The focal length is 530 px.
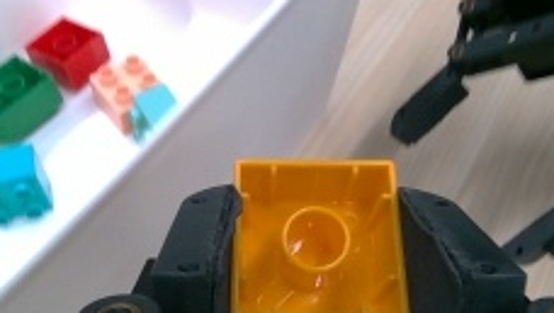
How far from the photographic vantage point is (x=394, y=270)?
0.095 metres

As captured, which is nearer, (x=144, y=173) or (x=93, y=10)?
(x=144, y=173)

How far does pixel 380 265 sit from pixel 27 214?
21.1cm

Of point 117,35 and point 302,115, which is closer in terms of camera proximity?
point 302,115

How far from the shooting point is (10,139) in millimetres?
274

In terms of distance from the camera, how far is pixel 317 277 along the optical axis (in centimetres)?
9.2

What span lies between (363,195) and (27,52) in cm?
24.9

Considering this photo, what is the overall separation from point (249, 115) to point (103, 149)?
0.469 feet

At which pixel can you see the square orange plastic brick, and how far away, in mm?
[317,243], 100 mm

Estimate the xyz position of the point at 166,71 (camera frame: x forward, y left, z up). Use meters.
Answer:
(0.325, 0.067, 0.051)

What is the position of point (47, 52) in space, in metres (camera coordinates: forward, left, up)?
(0.295, 0.127, 0.057)

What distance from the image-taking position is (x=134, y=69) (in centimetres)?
29.1

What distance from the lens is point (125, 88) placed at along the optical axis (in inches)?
11.18

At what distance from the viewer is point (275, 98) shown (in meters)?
0.193

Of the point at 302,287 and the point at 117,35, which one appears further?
the point at 117,35

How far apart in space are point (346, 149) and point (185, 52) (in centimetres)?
11.7

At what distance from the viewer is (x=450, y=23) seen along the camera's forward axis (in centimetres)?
38.0

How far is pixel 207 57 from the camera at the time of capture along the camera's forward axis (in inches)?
13.20
